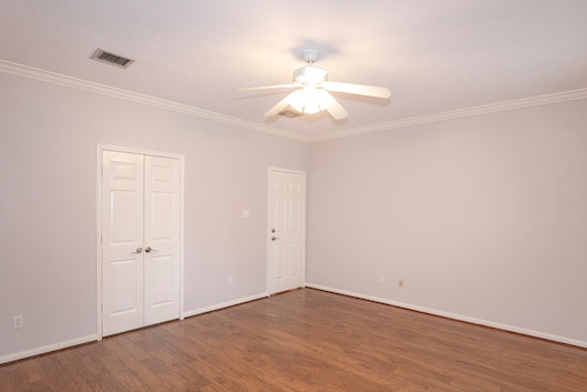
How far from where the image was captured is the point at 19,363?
2.94m

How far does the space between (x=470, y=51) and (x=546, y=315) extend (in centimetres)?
311

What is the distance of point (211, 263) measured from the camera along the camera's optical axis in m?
4.64

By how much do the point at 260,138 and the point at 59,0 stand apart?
11.1 ft

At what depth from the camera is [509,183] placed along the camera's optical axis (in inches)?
162

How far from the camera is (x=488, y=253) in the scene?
4219 millimetres

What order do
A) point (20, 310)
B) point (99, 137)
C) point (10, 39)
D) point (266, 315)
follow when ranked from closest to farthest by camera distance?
point (10, 39) < point (20, 310) < point (99, 137) < point (266, 315)

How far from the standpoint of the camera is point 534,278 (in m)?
3.92

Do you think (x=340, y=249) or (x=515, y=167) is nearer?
(x=515, y=167)

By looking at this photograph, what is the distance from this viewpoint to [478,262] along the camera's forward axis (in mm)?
4290

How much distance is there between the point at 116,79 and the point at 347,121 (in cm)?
311

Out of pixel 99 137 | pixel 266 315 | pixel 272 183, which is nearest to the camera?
pixel 99 137

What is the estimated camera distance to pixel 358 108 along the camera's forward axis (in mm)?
4383

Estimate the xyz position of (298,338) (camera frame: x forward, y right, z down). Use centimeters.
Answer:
(372, 5, 163)

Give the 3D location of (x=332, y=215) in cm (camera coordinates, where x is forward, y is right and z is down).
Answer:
(576, 68, 35)

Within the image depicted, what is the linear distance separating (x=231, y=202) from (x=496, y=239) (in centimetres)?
354

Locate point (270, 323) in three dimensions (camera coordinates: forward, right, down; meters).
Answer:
(4.17, -0.30, 1.64)

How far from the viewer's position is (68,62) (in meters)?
2.97

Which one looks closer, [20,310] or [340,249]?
[20,310]

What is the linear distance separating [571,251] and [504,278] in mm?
731

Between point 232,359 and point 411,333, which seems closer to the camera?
point 232,359

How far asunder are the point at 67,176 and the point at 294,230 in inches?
140

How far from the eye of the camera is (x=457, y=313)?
4432 mm
